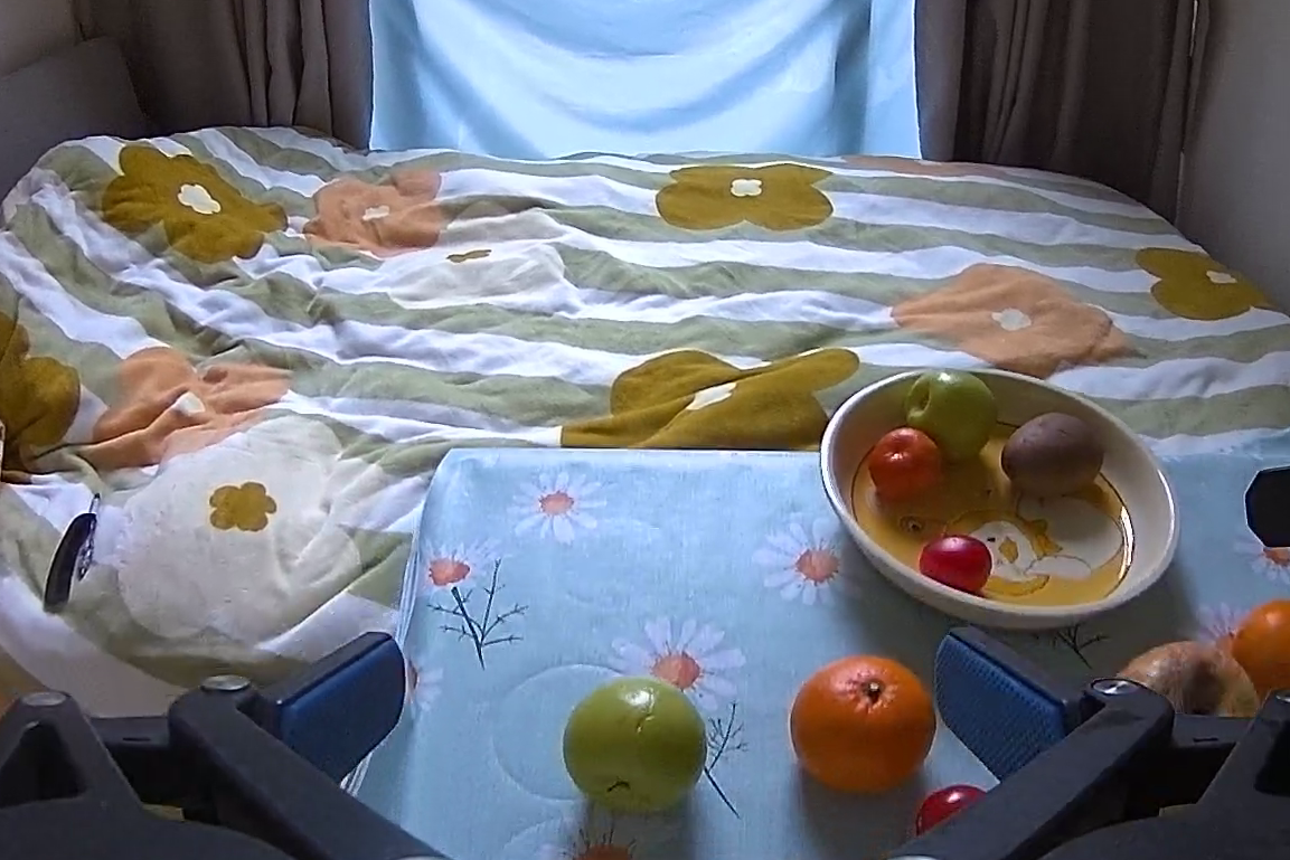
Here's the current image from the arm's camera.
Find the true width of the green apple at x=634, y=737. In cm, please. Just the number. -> 5.3
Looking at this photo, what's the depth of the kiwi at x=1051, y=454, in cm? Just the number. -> 41.8
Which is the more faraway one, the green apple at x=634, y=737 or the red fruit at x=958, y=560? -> red fruit
